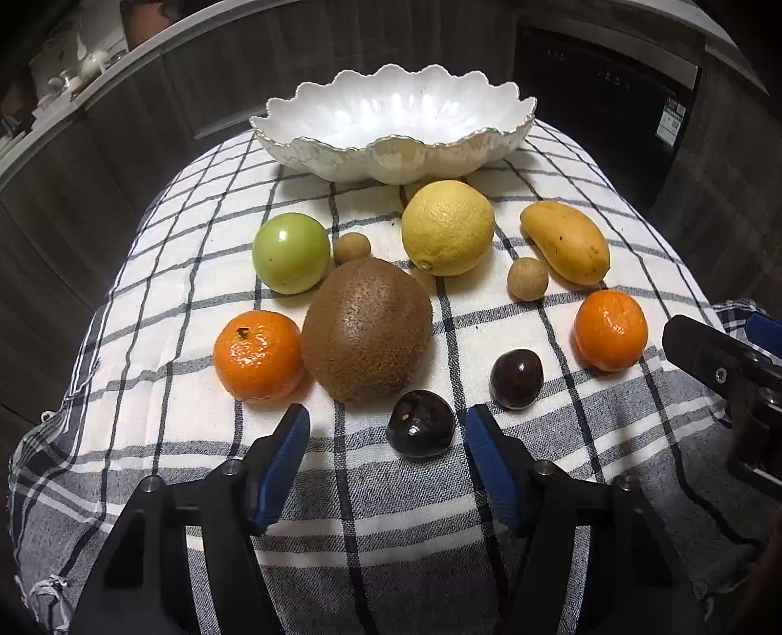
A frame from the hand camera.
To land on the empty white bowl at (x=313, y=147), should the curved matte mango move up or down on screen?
up
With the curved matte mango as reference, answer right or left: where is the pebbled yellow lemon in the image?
left
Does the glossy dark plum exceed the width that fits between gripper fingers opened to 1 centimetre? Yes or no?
yes
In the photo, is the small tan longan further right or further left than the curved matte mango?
left
